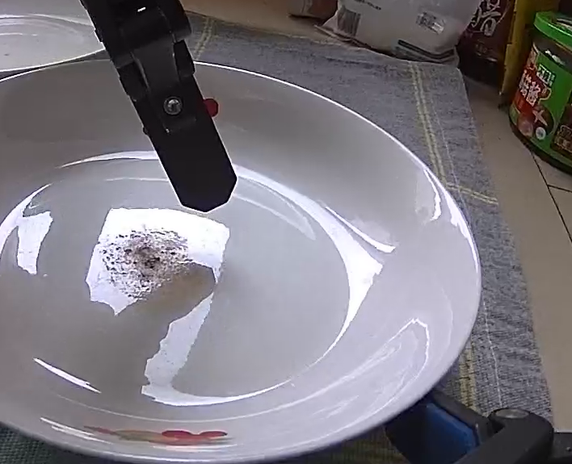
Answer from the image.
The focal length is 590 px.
Query: How far away does the point at (x=368, y=98) sit from the point where this was shot?
Result: 35.4 cm
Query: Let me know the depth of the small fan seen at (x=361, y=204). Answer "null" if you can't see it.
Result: null
Query: From where this photo was taken, how far away is the point at (x=14, y=114)?
Result: 17.7 cm
